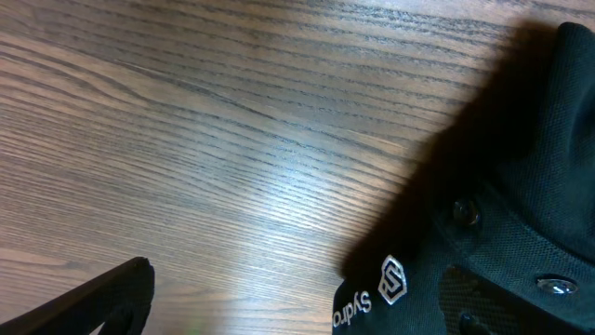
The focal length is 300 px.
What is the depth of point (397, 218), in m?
0.184
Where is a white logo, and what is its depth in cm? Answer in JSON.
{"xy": [395, 279], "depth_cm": 15.0}
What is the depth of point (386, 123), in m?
0.147
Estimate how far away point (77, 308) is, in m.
0.064
